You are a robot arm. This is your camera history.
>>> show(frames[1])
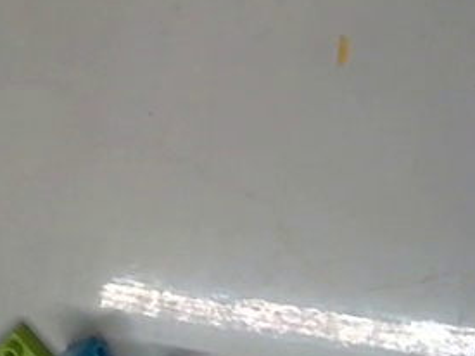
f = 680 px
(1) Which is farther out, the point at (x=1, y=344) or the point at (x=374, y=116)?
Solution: The point at (x=1, y=344)
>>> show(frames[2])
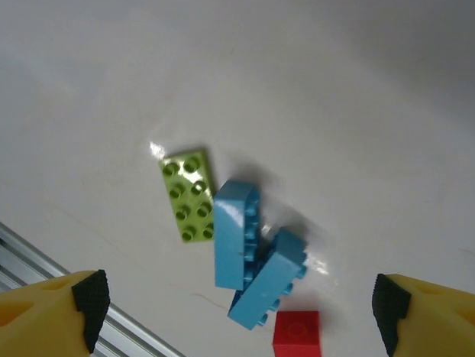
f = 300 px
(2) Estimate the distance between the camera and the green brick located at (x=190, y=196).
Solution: 8.1 inches
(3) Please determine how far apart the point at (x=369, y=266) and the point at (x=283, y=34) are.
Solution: 6.2 inches
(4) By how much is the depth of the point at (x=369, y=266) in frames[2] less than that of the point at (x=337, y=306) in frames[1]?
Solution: 4.1 inches
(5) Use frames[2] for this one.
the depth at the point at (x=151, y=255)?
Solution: 9.4 inches
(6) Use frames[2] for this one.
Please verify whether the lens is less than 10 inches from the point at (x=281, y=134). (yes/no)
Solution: Yes
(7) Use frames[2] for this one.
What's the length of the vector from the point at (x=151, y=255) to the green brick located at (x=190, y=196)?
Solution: 2.8 inches
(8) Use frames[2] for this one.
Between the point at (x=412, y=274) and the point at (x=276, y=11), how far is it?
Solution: 7.3 inches
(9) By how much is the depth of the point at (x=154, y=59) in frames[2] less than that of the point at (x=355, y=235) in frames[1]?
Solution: 4.0 inches
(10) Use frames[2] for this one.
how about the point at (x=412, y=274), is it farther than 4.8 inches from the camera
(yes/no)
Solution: Yes
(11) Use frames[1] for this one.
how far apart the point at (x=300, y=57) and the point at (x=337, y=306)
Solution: 4.2 inches
